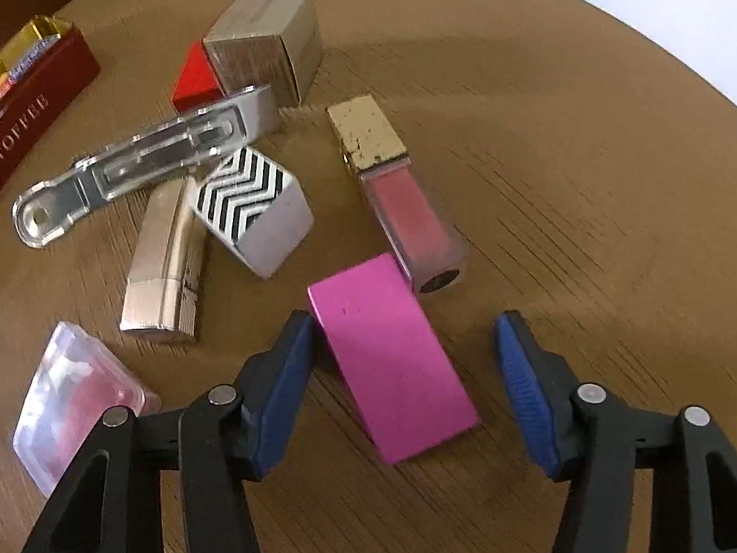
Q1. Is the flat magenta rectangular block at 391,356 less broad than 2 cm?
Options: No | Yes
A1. No

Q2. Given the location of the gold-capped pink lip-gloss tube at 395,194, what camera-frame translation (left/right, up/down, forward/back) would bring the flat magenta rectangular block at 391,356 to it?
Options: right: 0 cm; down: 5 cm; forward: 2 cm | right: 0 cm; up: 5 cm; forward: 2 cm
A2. right: 0 cm; up: 5 cm; forward: 2 cm

